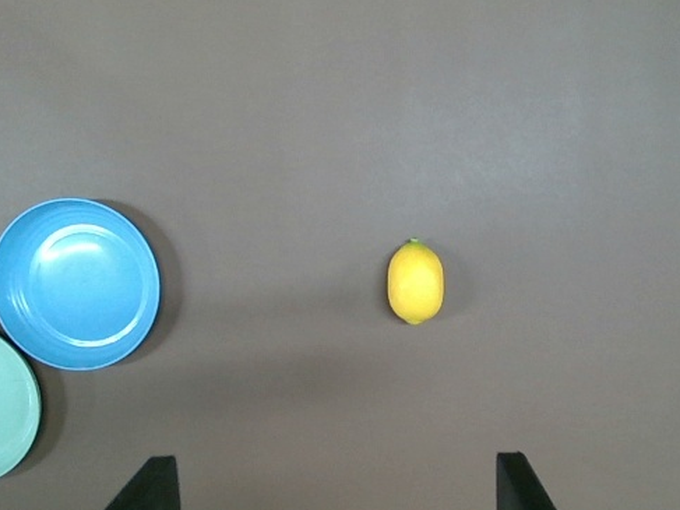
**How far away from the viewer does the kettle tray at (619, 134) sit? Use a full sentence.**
No kettle tray in view, so I can't say.

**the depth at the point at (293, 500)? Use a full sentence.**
The range from the camera to the point at (293, 500) is 65.5 cm.

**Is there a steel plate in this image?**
no

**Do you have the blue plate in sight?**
yes

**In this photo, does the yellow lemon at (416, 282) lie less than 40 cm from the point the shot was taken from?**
no

